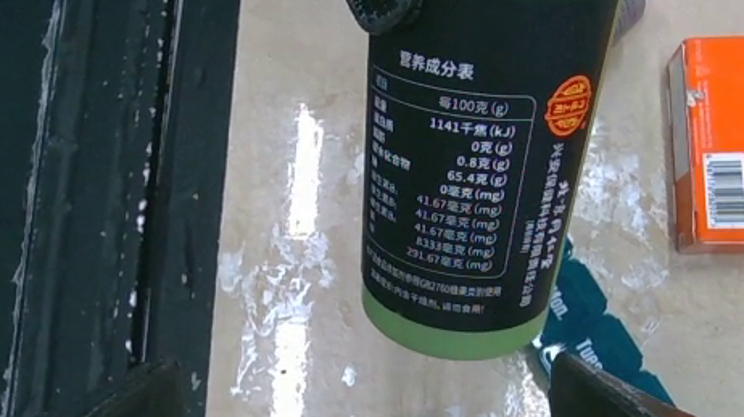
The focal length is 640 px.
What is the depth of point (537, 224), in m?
0.135
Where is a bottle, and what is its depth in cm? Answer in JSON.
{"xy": [480, 86], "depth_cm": 11.6}
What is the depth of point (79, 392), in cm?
31.9
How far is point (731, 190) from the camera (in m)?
0.281
